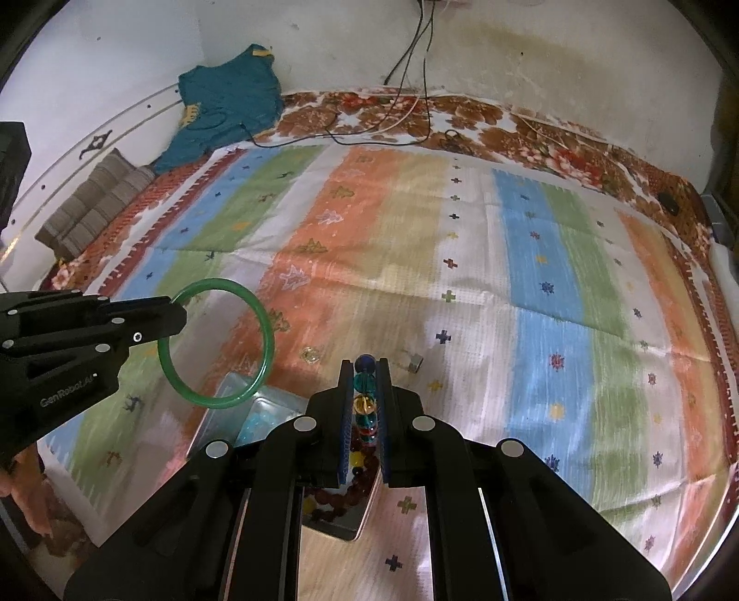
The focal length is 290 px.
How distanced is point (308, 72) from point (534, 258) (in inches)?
38.77

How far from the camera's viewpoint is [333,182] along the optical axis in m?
0.49

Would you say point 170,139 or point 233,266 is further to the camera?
point 170,139

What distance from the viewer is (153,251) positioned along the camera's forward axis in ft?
1.34

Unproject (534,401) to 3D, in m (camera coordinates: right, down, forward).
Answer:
(0.170, 0.101, 0.244)

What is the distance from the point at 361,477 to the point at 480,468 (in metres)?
0.18

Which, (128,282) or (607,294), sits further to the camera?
(128,282)

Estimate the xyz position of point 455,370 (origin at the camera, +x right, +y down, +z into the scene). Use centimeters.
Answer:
(8.7, 6.9, 27.1)

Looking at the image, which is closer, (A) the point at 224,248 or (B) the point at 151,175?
(A) the point at 224,248

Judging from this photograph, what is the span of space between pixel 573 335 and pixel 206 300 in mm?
471

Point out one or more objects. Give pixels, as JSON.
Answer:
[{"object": "bangle", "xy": [265, 342]}]

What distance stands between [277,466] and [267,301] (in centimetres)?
29.3

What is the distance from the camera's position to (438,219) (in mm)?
417

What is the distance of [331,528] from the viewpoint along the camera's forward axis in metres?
0.18

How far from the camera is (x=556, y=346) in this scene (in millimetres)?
276

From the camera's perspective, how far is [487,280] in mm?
341

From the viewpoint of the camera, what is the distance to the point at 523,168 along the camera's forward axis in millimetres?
545

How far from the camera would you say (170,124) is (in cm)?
71.4
